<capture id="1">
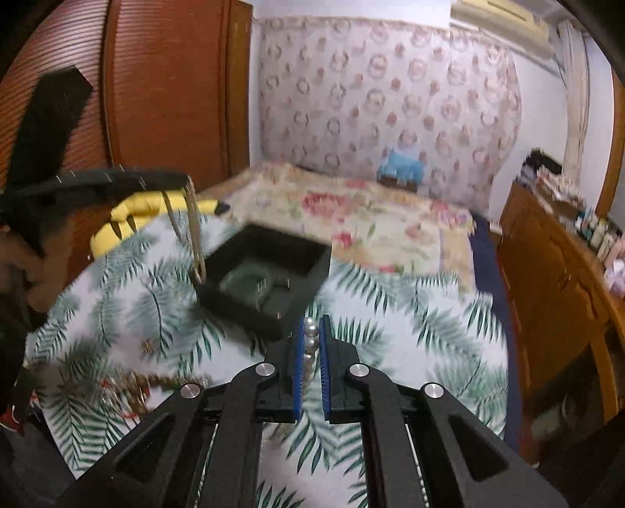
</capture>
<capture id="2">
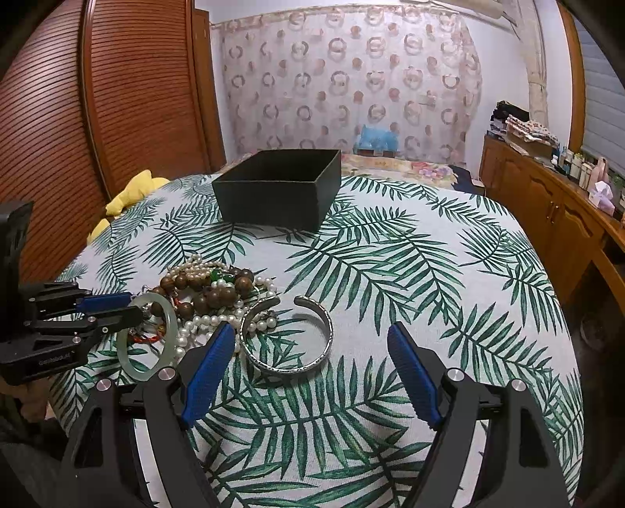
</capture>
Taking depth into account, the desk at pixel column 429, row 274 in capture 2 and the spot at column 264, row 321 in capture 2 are 14.6 centimeters apart.
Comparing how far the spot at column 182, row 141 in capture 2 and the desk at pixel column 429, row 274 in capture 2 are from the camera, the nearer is the desk at pixel column 429, row 274 in capture 2.
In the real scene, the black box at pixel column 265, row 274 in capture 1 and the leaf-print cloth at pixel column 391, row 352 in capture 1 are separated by 19.2 centimeters, point to point.
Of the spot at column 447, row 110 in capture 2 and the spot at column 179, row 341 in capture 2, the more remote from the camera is the spot at column 447, row 110 in capture 2.
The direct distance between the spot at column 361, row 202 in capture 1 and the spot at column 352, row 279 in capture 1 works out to 92.8 centimeters.
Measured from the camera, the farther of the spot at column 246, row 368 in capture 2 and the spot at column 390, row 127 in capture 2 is the spot at column 390, row 127 in capture 2.
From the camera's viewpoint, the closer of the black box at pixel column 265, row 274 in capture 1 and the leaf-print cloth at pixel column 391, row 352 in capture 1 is the leaf-print cloth.
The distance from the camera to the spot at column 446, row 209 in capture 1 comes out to 119.4 centimeters.
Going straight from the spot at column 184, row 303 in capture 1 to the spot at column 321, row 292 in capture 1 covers 18.5 centimeters.
